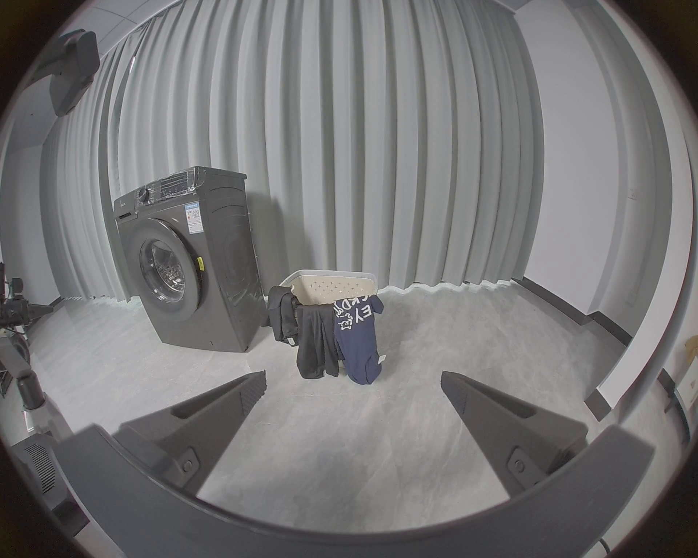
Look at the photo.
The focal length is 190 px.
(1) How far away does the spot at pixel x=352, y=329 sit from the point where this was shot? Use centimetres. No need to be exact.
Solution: ~60 cm
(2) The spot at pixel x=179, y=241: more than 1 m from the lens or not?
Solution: no
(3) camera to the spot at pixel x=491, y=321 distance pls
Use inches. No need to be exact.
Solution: ~39 in
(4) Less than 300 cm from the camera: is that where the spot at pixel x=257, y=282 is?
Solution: yes
